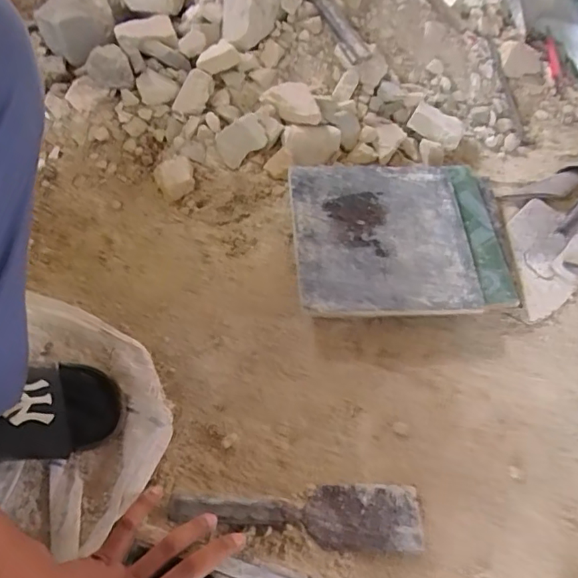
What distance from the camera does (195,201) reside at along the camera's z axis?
2.708 feet

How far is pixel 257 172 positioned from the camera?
864mm

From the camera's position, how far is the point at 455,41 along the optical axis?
40.38 inches

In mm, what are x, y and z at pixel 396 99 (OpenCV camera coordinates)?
(191, -338, 935)

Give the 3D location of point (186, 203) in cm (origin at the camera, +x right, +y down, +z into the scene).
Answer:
(-16.1, -13.4, 82.3)

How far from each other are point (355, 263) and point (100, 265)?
1.165 feet

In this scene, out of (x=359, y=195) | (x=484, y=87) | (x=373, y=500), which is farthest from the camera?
(x=484, y=87)

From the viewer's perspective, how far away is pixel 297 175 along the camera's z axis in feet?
2.62

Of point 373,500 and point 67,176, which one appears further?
point 67,176

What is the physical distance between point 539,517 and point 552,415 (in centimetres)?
13.6

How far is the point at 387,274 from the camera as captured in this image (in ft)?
2.39

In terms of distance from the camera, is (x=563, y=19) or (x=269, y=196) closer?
(x=269, y=196)

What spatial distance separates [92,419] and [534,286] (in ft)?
2.13

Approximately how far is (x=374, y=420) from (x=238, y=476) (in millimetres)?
178

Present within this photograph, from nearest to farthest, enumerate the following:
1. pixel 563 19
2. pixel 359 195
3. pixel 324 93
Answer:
pixel 359 195, pixel 324 93, pixel 563 19

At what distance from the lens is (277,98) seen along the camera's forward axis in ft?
2.87

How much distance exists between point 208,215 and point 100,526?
18.10 inches

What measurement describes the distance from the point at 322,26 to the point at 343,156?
9.26 inches

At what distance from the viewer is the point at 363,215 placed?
0.77 metres

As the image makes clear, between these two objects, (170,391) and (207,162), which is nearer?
(170,391)

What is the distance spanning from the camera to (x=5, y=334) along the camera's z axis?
0.47 metres

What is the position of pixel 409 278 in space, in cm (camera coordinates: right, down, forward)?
(16.7, -1.4, 72.6)

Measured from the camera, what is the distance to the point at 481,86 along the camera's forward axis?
3.350ft
